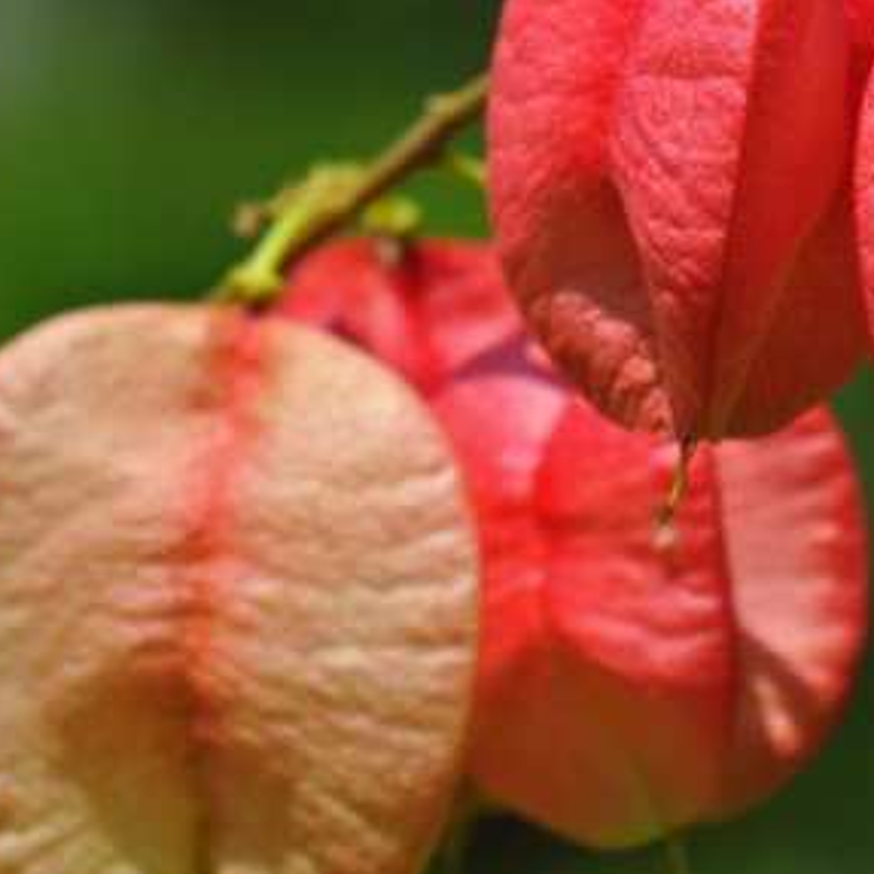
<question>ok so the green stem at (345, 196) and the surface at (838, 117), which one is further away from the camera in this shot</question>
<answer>The green stem at (345, 196) lies farther out.</answer>
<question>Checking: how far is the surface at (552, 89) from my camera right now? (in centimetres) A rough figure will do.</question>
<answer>The surface at (552, 89) sits about 32 centimetres away.</answer>
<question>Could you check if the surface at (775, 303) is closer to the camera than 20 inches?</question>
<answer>Yes.</answer>
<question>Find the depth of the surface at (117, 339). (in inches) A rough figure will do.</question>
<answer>The surface at (117, 339) sits about 14 inches away.</answer>
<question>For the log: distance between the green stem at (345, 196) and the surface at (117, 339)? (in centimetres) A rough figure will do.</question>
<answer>About 4 centimetres apart.</answer>
